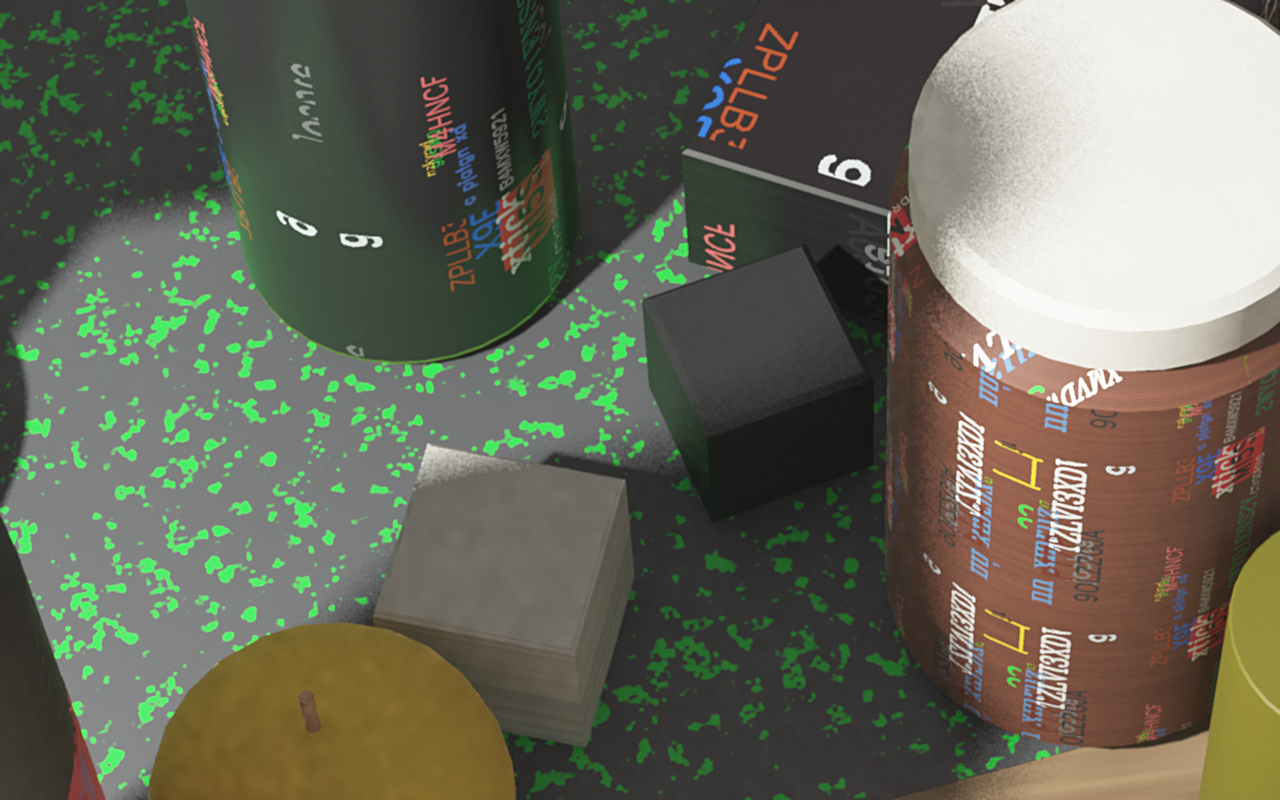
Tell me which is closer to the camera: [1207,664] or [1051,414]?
[1051,414]

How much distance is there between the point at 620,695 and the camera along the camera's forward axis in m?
0.71

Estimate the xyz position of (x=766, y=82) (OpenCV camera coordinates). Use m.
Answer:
(0.024, -0.060, 0.742)

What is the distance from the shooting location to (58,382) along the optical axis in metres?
0.76

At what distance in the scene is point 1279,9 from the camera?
77.8 cm

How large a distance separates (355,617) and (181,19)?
0.15m

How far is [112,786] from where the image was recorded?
0.71m

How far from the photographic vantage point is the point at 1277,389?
614 mm

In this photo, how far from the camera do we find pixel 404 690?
0.66 metres

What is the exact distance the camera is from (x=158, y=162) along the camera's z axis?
785mm

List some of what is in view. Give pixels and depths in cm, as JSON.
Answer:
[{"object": "jar", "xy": [1085, 361], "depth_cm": 60.0}]

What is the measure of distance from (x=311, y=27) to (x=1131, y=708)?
184mm

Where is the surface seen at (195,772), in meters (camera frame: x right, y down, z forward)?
(-0.074, 0.062, 0.652)

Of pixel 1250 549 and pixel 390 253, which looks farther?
pixel 390 253

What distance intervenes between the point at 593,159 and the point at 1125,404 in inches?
7.89

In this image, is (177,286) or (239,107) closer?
(239,107)

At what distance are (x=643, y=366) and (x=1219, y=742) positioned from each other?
0.489 ft

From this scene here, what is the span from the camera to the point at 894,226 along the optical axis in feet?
2.05
